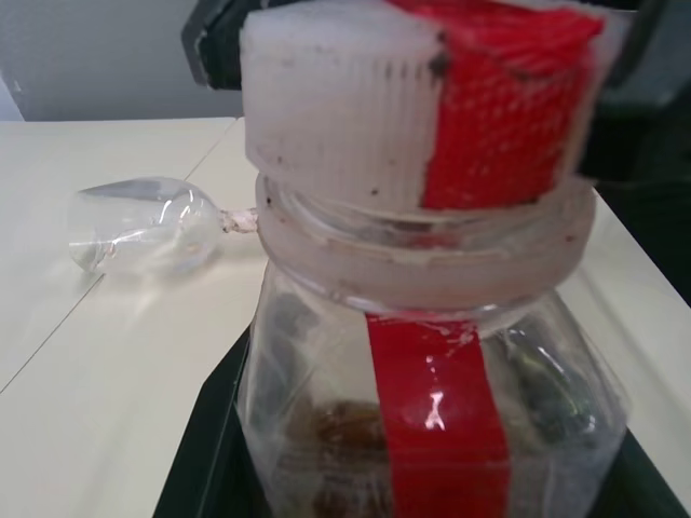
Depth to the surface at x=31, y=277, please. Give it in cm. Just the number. 32.1
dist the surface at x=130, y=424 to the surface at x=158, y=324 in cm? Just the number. 7.3
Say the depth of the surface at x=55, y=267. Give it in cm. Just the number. 32.9
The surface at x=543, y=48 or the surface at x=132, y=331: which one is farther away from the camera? surface at x=132, y=331
